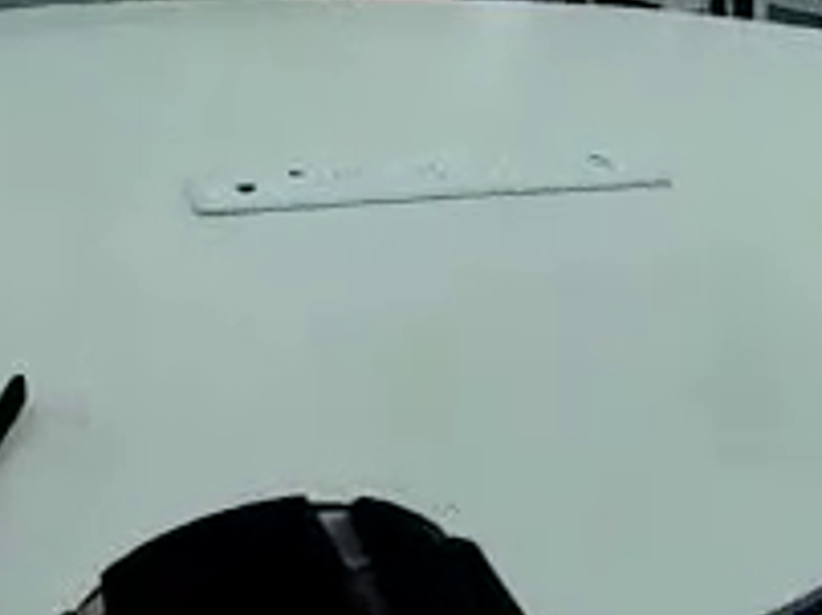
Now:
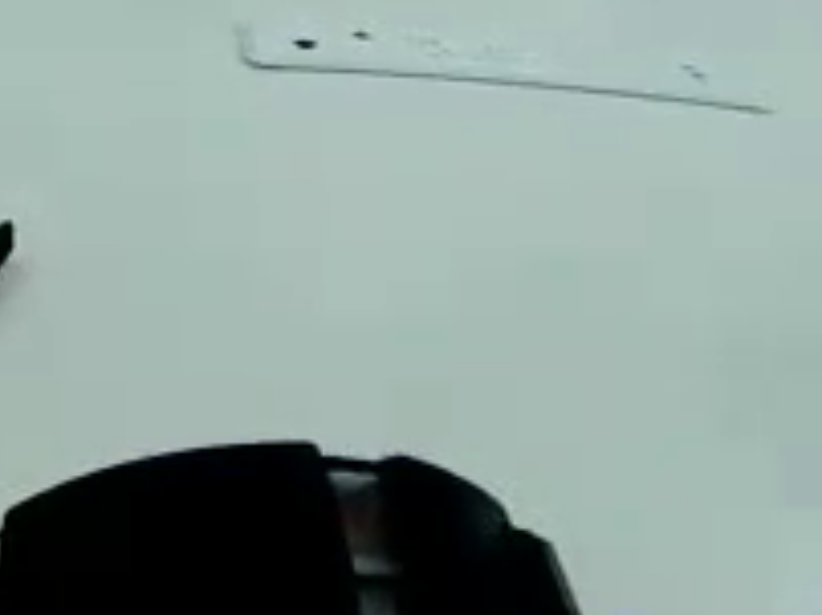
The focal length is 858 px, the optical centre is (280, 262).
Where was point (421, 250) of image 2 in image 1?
[374, 358]
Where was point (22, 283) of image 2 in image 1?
[42, 425]
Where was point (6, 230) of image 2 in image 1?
[18, 382]
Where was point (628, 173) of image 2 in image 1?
[548, 262]
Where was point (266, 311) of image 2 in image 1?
[251, 426]
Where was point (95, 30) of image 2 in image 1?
[59, 194]
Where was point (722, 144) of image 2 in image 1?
[633, 221]
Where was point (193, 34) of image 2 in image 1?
[147, 189]
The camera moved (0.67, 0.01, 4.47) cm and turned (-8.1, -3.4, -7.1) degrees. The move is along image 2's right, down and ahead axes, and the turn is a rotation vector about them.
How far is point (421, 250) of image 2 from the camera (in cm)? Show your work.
In image 1: (374, 358)
Lens distortion: small
Corrected for the turn = (374, 358) rotated by (8.1, 3.4, 7.1) degrees = (420, 251)
Parallax in x = 420 - 421 = -1 px, too small to triangulate
Depth by eye ~ 27.0 cm
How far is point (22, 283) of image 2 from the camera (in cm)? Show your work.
In image 1: (42, 425)
Lens distortion: too large to triangulate
Depth by eye ~ 23.6 cm
